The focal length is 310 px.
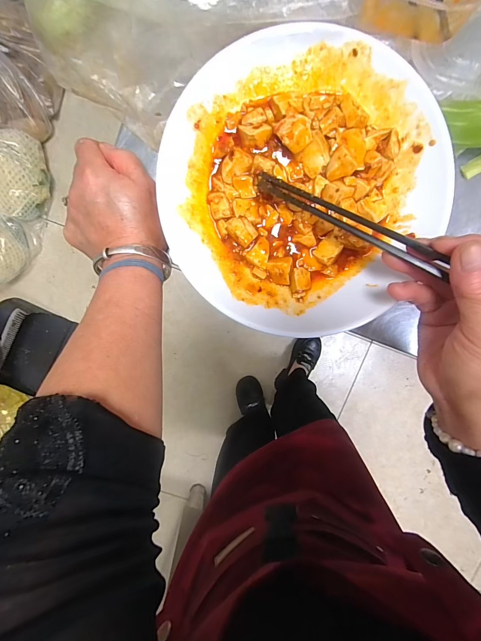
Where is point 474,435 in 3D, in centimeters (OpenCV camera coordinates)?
(15.8, 7.8, 20.9)

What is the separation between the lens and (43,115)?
93.0 cm

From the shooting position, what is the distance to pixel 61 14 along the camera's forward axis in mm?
203

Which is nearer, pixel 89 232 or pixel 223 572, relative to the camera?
pixel 89 232

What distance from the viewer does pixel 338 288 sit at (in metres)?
0.252

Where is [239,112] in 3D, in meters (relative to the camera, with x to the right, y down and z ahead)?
(-0.001, -0.154, 0.230)

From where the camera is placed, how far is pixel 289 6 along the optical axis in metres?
0.188

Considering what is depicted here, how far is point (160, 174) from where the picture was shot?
0.707 feet

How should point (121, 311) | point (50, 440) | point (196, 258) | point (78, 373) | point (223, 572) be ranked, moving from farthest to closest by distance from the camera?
point (223, 572)
point (196, 258)
point (121, 311)
point (78, 373)
point (50, 440)

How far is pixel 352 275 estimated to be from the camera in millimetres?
254

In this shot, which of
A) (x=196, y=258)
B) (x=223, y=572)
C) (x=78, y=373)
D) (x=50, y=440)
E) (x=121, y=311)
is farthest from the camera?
(x=223, y=572)

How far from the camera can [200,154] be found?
23.0 cm

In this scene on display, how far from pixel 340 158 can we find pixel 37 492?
0.860 ft

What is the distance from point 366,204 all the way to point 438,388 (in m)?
0.146

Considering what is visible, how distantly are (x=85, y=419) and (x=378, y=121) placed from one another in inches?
11.11

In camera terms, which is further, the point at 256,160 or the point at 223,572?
the point at 223,572

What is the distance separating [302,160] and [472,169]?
0.166m

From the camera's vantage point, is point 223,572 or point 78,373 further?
point 223,572

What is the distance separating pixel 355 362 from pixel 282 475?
61.7cm

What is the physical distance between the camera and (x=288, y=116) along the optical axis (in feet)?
0.728

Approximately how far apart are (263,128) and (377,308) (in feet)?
0.514

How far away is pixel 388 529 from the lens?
47.2 cm

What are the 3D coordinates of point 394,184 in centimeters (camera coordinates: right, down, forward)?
(12.2, -10.8, 24.6)
